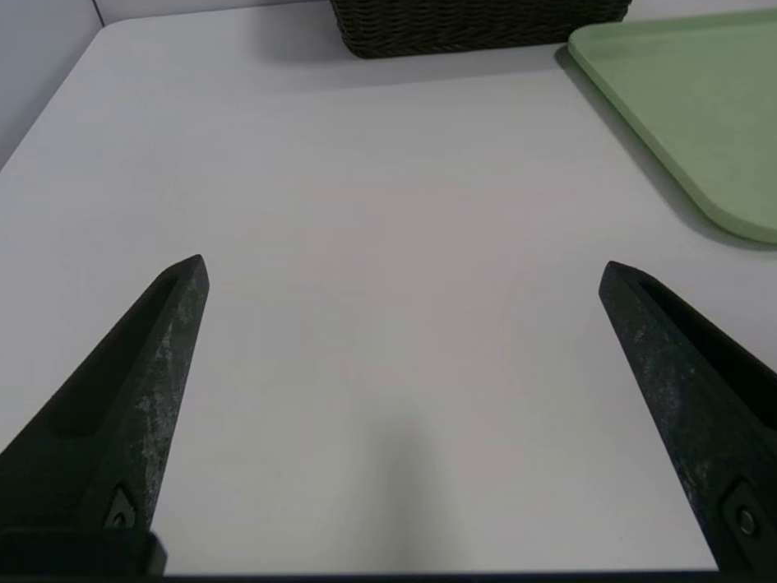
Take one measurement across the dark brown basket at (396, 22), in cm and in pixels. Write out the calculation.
Actual span ~ 20.5 cm
Opposite edges: (339, 24), (587, 24)
Apparent span = 587 - 339 = 248 px
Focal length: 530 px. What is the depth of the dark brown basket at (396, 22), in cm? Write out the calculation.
Depth = focal length * actual span / apparent span = 530 * 20.5 / 248 = 43.8 cm
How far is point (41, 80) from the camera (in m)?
0.443
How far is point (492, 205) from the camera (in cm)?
30.1
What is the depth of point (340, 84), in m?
0.418
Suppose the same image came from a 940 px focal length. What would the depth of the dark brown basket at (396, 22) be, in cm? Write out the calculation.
Depth = focal length * actual span / apparent span = 940 * 20.5 / 248 = 77.7 cm
